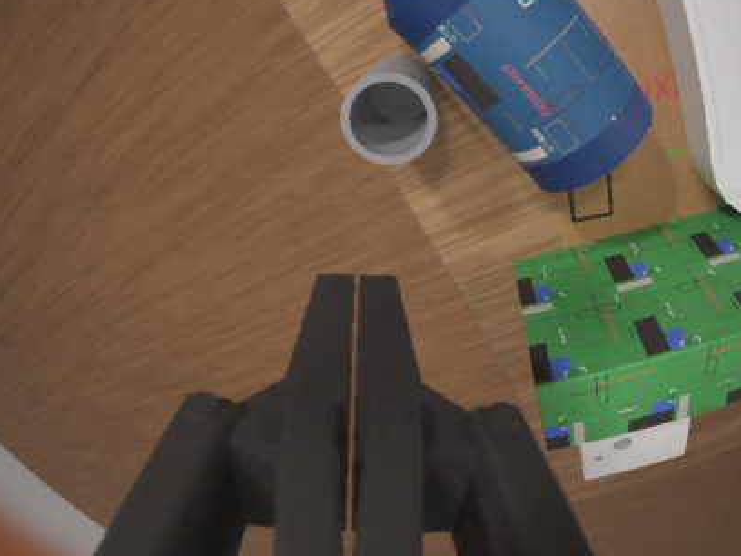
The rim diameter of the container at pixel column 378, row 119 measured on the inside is 0.030 m.
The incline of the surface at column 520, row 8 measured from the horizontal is 16 degrees.
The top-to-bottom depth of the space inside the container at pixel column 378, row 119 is 0.053 m.
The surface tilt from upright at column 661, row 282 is 0 degrees.
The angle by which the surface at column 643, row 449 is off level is 0 degrees.
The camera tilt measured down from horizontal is 54 degrees.
